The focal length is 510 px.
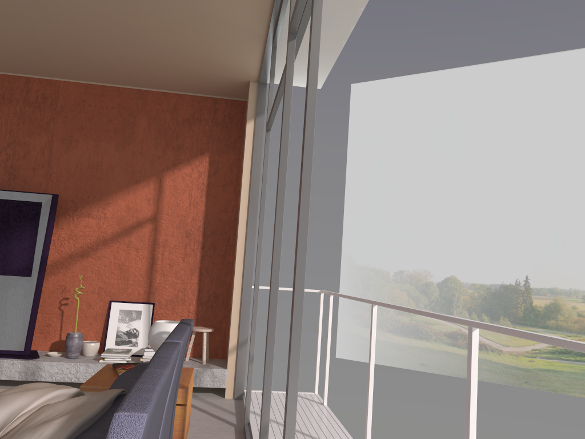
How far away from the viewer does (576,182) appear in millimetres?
18548

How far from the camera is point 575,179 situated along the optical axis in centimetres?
1858

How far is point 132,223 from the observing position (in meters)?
5.45

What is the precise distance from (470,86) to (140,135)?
1853 centimetres

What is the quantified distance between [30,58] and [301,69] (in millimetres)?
2667

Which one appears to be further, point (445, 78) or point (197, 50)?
point (445, 78)

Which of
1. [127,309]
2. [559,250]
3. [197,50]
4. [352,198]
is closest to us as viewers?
[197,50]

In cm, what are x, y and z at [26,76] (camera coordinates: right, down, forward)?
(-286, -154, 546)

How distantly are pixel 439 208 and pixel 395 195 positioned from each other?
2.03 m

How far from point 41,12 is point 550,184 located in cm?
1897

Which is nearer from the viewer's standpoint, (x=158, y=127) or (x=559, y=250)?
(x=158, y=127)

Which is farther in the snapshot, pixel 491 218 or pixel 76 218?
pixel 491 218

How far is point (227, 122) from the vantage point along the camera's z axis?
5704 mm

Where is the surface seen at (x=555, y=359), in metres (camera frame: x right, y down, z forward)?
(9.42, 5.04, 18.19)

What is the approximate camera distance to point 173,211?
18.1ft

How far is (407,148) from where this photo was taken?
22.1 m

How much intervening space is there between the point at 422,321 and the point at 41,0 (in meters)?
19.4

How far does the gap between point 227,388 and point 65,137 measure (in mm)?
3150

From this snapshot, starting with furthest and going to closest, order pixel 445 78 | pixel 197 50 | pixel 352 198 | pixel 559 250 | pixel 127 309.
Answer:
1. pixel 352 198
2. pixel 445 78
3. pixel 559 250
4. pixel 127 309
5. pixel 197 50

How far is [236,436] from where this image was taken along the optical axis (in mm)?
3766

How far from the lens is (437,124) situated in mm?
21585

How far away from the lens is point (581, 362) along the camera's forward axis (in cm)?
1776

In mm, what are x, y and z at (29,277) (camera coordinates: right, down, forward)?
(-2510, 554, 4844)
